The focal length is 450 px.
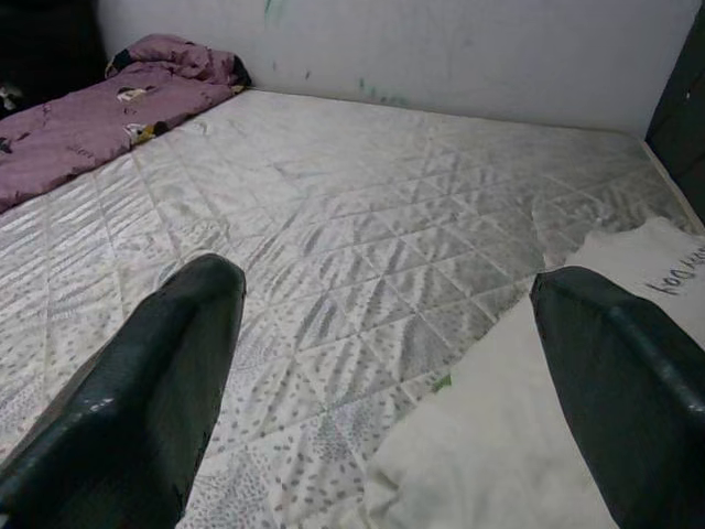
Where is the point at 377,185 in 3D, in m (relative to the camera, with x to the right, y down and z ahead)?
(0.054, -0.160, 0.964)

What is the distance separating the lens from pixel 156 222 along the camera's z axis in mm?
832

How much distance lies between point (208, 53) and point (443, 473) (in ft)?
4.789

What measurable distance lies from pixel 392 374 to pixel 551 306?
1.582 ft

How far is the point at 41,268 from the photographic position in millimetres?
715

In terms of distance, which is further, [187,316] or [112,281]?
[112,281]

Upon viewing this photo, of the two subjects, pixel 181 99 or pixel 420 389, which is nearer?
pixel 420 389

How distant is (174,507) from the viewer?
0.234ft

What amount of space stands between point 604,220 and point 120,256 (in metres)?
0.894

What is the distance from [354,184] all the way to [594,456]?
0.908 metres

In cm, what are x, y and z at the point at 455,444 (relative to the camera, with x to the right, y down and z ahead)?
(8.4, 15.0, 36.5)

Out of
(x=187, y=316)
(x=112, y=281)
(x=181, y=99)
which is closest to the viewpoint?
(x=187, y=316)

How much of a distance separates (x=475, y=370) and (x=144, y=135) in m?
1.049

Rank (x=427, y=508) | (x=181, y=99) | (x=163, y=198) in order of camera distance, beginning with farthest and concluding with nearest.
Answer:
(x=181, y=99) > (x=163, y=198) > (x=427, y=508)

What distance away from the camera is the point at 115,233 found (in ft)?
2.621

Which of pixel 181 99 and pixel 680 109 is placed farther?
pixel 181 99

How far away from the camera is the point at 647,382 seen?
2.59 inches

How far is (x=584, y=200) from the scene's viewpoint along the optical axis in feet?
3.087

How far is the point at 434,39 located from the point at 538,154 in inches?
18.15

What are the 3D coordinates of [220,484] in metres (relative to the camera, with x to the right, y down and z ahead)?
(-0.130, 0.222, 0.443)

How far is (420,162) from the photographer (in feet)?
3.513

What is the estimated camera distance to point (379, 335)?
612 mm

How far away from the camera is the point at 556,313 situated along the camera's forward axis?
0.309 ft
